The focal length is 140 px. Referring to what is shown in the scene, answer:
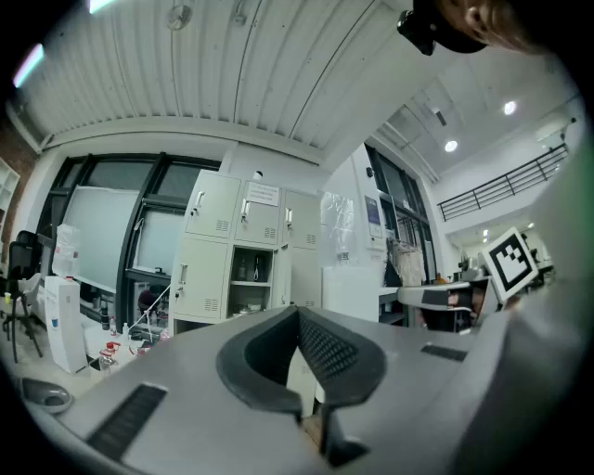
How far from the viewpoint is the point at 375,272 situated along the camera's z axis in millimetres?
1071

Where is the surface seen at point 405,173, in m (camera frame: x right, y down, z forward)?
(4.018, -2.358, 4.119)

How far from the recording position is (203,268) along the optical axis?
2.221ft

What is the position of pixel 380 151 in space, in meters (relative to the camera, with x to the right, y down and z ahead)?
(2.712, -2.782, 3.692)

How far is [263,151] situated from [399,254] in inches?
102.55

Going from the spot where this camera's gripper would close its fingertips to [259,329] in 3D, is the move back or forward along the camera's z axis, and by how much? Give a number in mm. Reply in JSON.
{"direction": "back", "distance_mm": 39}

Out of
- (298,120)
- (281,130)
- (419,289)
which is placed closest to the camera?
(419,289)

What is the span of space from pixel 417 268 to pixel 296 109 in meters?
3.16

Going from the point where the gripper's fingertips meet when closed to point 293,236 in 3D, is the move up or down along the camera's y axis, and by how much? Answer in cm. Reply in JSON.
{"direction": "up", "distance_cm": 6.6}

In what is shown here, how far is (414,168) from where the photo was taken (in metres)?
4.05

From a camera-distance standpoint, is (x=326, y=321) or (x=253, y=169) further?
(x=253, y=169)

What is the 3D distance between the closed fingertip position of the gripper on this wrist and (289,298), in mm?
508

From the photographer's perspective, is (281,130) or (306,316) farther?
(281,130)

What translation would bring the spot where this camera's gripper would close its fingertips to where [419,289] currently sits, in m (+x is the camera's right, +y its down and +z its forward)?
(0.158, 0.017, 0.037)

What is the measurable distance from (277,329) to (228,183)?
97.8 centimetres

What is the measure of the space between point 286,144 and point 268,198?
1.15m

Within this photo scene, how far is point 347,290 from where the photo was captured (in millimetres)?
922

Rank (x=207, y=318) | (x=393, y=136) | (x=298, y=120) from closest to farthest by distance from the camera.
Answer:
(x=207, y=318) < (x=298, y=120) < (x=393, y=136)

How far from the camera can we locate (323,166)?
70.96 inches

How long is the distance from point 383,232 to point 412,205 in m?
3.13

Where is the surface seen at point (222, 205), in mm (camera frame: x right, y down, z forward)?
(-453, -202, 799)

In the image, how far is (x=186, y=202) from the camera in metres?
1.30

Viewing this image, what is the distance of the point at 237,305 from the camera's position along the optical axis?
3.070 feet

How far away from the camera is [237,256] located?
107.9 centimetres

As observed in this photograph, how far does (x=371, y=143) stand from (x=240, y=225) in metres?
4.69

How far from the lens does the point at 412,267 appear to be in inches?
82.97

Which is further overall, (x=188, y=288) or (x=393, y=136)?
(x=393, y=136)
